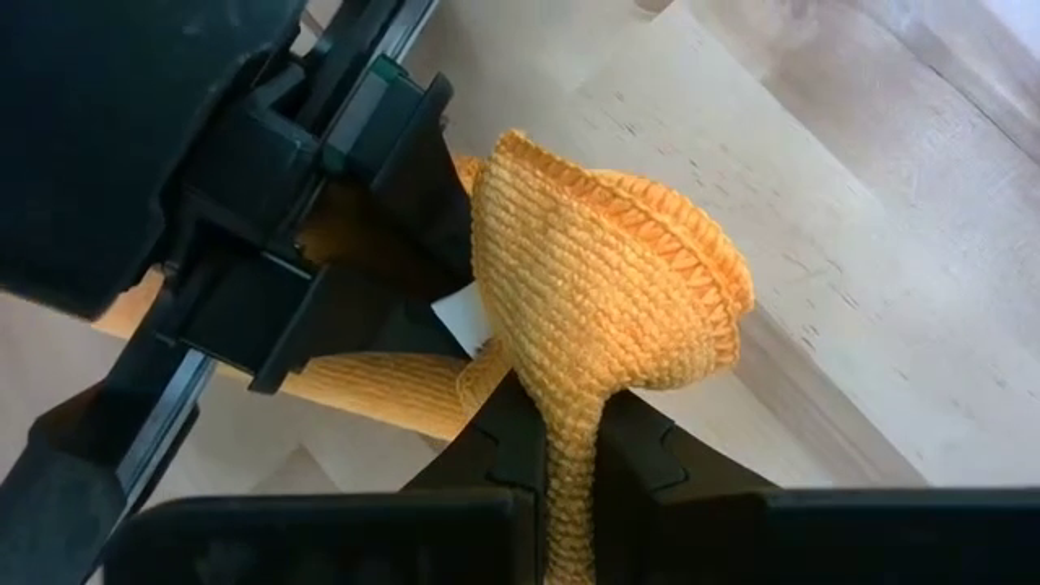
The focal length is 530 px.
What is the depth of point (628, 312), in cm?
8.3
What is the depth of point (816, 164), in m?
0.152
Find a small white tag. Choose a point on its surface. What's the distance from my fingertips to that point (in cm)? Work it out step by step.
Where the fingertips would meet: pixel (571, 384), depth ≈ 10.9 cm
Small white tag: pixel (460, 307), depth ≈ 12.7 cm
Forward = object depth − fingertip depth = 12.7 − 10.9 = 1.8 cm
Right of the fingertips ≈ -2.5 cm
Down from the fingertips ≈ -1.5 cm
Straight-line distance = √(forward² + right² + down²) = √(1.8² + (-2.5)² + (-1.5)²) = 3.4 cm
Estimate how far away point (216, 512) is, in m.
0.034
